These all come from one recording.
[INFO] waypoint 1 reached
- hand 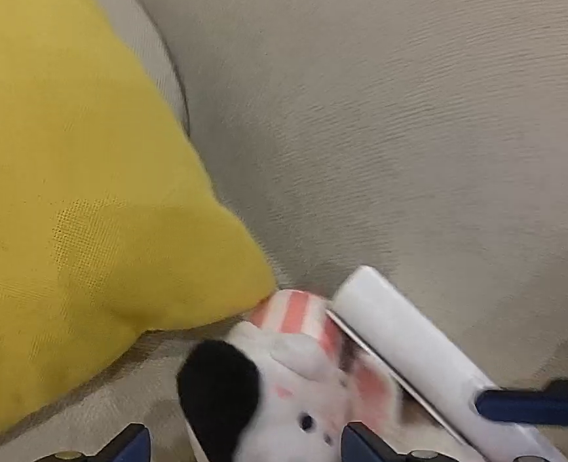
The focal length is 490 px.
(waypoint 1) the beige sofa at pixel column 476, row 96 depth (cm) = 19
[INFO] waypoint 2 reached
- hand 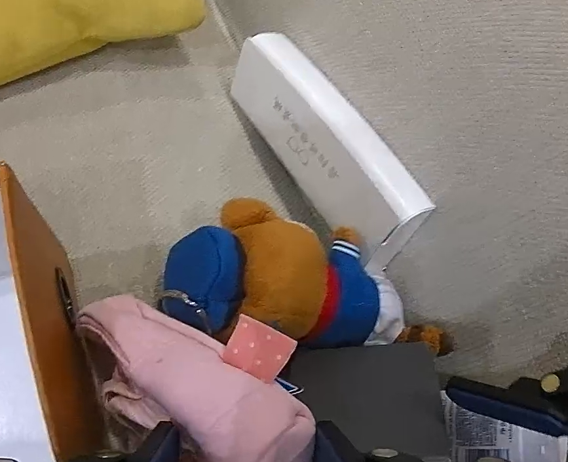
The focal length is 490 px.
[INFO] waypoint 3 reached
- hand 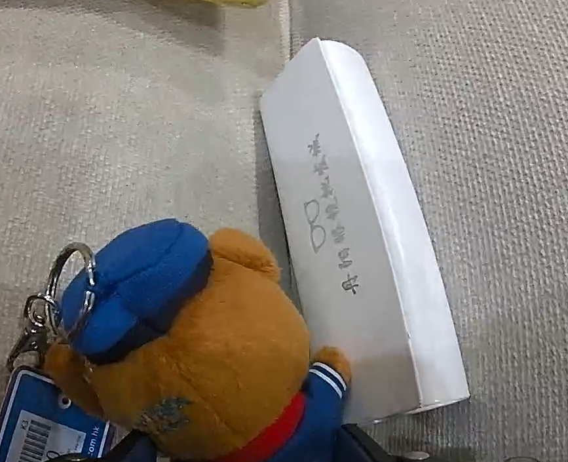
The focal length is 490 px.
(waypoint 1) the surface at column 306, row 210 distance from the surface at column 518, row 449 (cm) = 16
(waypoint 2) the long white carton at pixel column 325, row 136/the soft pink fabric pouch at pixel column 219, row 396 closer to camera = soft pink fabric pouch
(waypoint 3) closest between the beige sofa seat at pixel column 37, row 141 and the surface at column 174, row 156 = beige sofa seat at pixel column 37, row 141
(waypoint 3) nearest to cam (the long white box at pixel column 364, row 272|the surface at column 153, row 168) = long white box at pixel column 364, row 272
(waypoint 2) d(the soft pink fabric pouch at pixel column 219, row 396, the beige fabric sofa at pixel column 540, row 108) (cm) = 14
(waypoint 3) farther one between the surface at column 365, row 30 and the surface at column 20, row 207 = surface at column 365, row 30
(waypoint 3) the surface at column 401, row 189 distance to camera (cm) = 14
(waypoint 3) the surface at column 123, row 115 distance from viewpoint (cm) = 16
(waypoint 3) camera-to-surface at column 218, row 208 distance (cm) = 17
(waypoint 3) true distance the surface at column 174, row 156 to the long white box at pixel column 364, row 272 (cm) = 8
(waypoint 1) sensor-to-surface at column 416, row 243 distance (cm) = 22
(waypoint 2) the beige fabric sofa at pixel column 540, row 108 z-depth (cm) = 15
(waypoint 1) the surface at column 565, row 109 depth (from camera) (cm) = 17
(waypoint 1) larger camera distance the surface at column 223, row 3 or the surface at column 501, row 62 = surface at column 223, row 3
